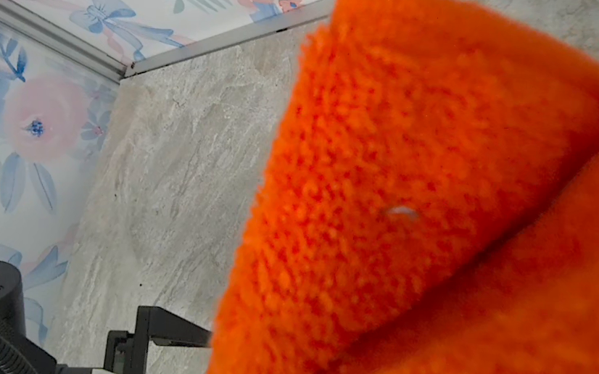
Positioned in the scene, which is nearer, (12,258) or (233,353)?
(233,353)

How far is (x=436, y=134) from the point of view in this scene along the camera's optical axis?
67 mm

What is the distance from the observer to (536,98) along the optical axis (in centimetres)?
6.8

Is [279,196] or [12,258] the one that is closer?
[279,196]

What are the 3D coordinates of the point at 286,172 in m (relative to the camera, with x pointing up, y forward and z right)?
(0.002, 0.072, -0.002)

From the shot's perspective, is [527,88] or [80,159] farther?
[80,159]

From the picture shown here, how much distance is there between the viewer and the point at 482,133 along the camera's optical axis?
0.067m

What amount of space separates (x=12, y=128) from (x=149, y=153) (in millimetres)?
248

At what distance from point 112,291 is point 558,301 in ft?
2.190

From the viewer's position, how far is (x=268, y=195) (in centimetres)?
7.4

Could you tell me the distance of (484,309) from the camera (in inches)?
2.53

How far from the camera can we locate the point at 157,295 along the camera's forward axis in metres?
0.586

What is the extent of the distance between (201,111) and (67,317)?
0.349 meters

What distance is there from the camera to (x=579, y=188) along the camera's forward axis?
0.067 meters

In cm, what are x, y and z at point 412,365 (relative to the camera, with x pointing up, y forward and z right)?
(-2.1, 6.2, 1.4)

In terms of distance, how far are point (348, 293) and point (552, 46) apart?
44 millimetres

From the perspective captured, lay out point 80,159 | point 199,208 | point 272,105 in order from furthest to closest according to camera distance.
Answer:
1. point 80,159
2. point 199,208
3. point 272,105

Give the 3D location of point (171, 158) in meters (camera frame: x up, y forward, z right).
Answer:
(0.037, 0.654, -0.173)

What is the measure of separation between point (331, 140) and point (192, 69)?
0.650 m

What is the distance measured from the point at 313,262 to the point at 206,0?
606 millimetres

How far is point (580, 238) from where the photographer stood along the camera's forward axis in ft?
0.209

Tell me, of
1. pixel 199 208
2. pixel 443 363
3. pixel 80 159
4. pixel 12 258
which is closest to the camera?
pixel 443 363

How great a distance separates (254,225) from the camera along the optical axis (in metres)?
0.075
